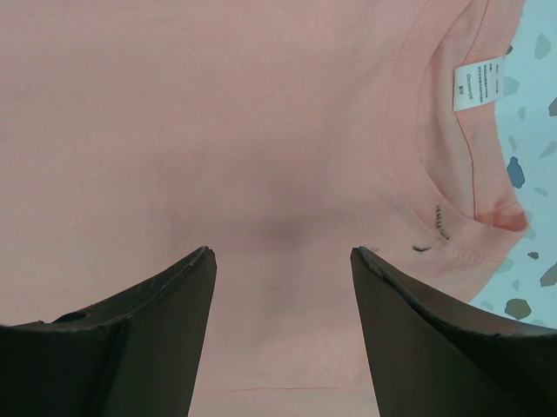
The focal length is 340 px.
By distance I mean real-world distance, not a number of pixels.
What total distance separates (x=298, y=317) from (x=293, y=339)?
17 mm

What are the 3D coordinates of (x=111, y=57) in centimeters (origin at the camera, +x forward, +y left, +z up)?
(19.3, 9.9, 8.9)

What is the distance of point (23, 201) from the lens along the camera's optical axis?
20.5 centimetres

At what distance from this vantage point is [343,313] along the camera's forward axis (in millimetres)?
236

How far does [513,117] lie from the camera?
0.717 feet

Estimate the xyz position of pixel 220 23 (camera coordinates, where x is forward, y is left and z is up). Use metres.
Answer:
(0.194, 0.037, 0.109)

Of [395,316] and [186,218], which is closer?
[395,316]

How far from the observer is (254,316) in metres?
0.231

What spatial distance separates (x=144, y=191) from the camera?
0.687 feet

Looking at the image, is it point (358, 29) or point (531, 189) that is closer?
point (358, 29)

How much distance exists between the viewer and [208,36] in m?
0.195

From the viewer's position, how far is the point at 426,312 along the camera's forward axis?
0.078 metres

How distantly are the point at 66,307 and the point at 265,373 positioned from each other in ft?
0.457

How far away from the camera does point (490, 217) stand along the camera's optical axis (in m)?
0.219

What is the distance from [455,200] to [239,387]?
195 mm

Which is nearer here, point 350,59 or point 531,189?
point 350,59

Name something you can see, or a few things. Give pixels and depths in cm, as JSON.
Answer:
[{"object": "white label", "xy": [477, 83], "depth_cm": 20.9}, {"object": "collar", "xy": [439, 173], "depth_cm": 22.1}]

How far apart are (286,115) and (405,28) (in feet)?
0.287
